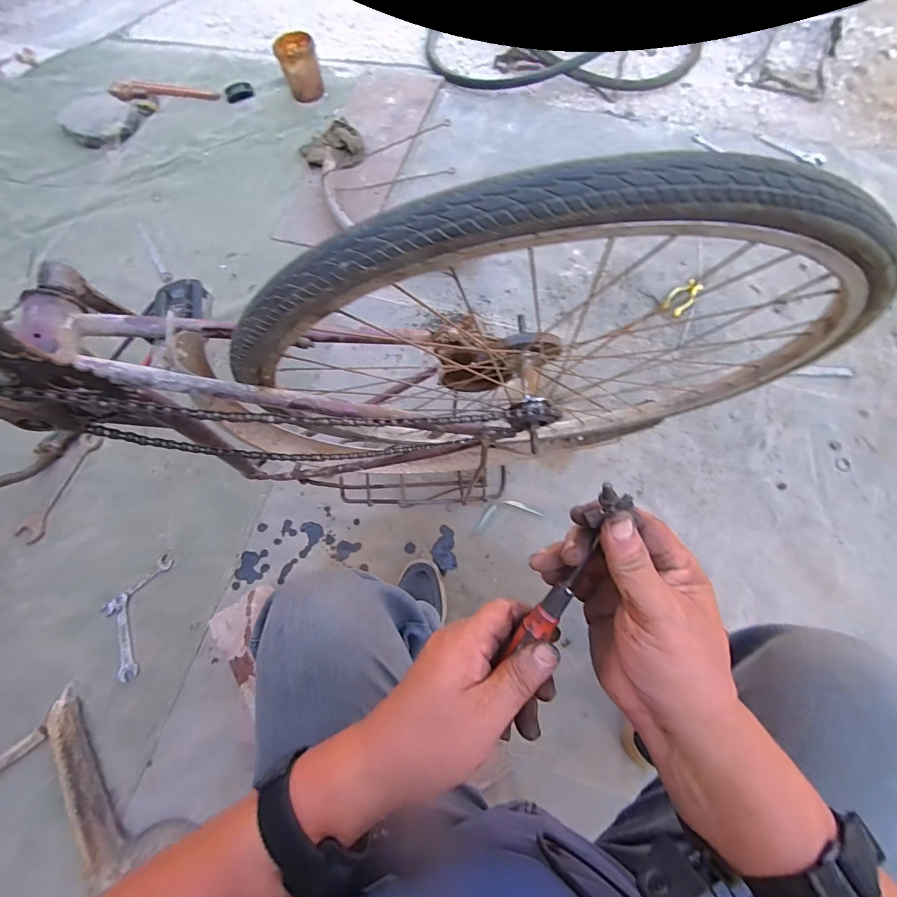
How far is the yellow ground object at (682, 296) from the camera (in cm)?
103.3
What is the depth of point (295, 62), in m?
1.19
